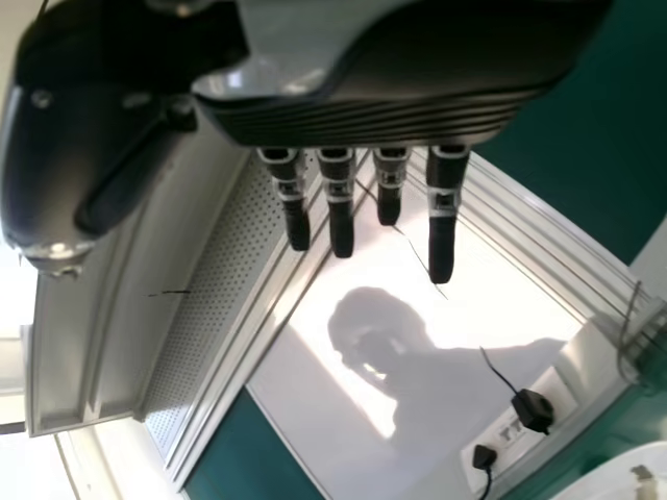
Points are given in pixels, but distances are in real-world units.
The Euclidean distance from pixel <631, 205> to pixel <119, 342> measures 1285 millimeters.
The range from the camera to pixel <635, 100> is 485 millimeters.
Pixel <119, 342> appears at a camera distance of 1036 millimeters.
